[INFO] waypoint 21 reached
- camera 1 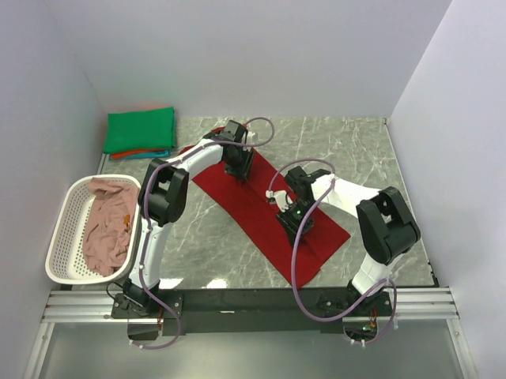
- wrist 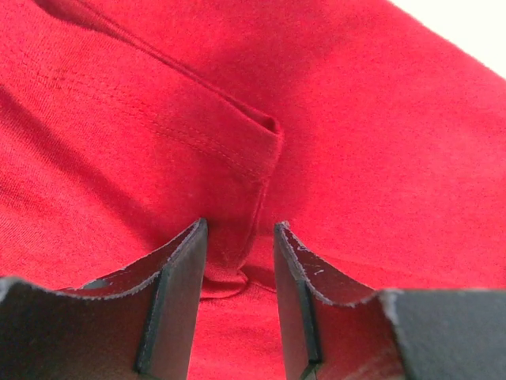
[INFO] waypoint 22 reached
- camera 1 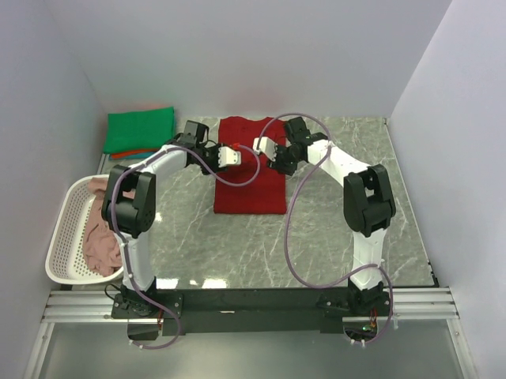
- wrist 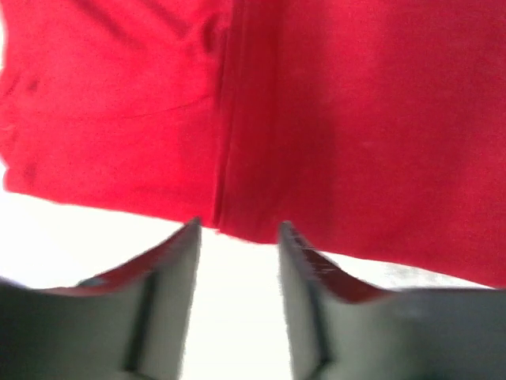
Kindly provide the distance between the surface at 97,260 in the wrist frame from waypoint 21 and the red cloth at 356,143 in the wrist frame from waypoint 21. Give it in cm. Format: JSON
{"result_cm": 14.2}

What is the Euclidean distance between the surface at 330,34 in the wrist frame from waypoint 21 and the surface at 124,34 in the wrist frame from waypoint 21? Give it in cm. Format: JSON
{"result_cm": 8.6}

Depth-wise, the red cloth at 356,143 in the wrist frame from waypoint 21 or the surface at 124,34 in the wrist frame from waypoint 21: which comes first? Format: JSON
{"result": "surface at 124,34 in the wrist frame from waypoint 21"}

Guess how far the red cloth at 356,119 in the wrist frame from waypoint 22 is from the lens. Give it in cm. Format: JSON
{"result_cm": 15.4}

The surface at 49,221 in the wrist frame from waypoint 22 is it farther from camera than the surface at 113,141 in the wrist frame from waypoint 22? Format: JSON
{"result": true}

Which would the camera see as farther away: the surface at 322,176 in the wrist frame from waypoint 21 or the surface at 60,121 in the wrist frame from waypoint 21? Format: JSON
{"result": "surface at 322,176 in the wrist frame from waypoint 21"}

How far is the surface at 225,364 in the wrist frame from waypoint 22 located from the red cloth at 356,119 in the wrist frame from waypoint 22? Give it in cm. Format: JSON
{"result_cm": 20.6}

